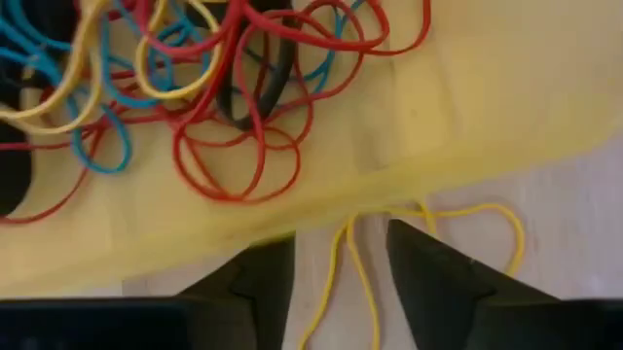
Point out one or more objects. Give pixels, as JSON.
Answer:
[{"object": "yellow rubber band", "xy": [427, 216]}]

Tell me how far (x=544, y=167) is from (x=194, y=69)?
15.1cm

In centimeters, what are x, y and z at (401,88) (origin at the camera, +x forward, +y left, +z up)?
(13.2, -3.7, 3.8)

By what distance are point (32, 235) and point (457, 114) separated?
18.8cm

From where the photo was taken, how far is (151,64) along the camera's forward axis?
0.391 feet

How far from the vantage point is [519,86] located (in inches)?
5.22

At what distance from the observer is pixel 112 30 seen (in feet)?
0.42

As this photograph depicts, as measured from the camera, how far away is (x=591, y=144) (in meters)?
0.13

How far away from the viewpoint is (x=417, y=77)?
13.2 cm

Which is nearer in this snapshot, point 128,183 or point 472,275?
point 472,275

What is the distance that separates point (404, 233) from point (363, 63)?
0.251ft

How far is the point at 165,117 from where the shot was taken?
12.0 cm

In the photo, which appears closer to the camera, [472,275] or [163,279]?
[472,275]

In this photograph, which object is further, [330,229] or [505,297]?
[330,229]

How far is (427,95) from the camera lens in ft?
0.43

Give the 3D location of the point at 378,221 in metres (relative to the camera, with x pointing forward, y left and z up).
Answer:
(0.132, -0.027, -0.018)

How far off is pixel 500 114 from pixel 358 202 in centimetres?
7.1

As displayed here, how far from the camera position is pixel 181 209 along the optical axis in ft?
0.44
